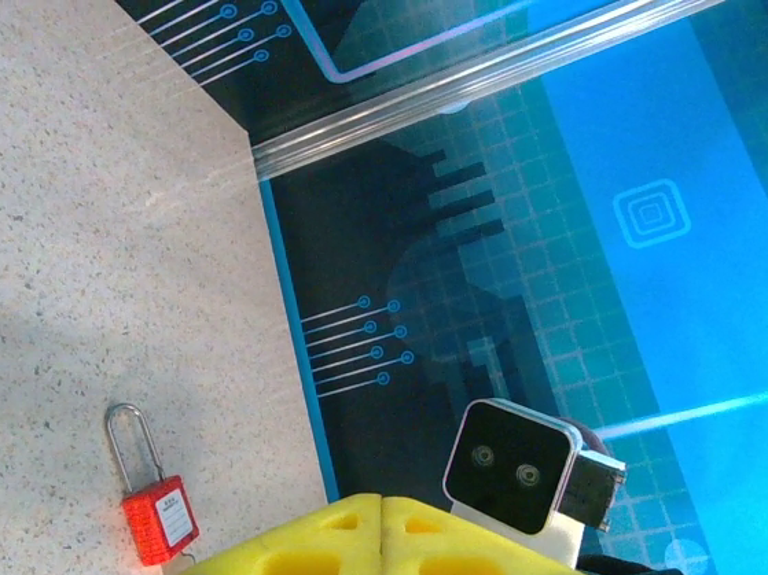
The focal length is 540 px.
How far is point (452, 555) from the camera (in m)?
0.070
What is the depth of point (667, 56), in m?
0.680
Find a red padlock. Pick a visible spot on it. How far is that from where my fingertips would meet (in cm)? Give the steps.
Where the fingertips would meet: pixel (380, 524), depth ≈ 9.3 cm
Red padlock: pixel (158, 513), depth ≈ 33.7 cm
Forward = object depth - fingertip depth = 33.7 - 9.3 = 24.4 cm
Right of the fingertips ≈ -13.8 cm
Down from the fingertips ≈ 8.3 cm
Straight-line distance = √(forward² + right² + down²) = √(24.4² + (-13.8)² + 8.3²) = 29.2 cm
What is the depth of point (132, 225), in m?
0.435
